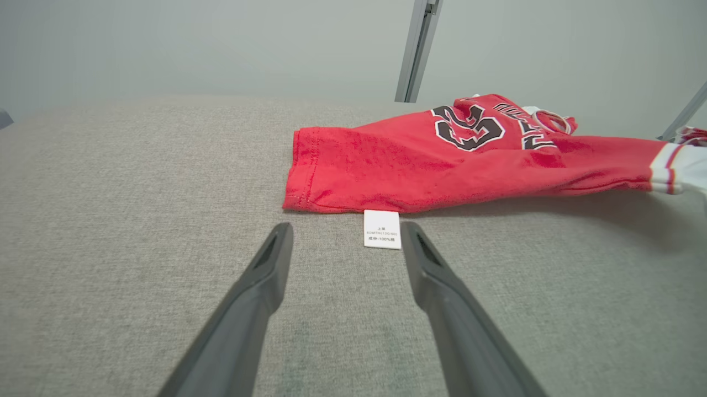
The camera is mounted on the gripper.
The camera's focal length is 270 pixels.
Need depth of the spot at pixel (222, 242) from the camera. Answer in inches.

~6.9 in

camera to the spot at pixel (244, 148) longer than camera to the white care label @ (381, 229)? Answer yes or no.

yes

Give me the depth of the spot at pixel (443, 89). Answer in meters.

~0.733 m

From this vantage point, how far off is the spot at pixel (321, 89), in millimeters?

~673 mm

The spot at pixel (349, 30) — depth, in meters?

~0.602 m

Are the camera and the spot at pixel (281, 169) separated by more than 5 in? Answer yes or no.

yes

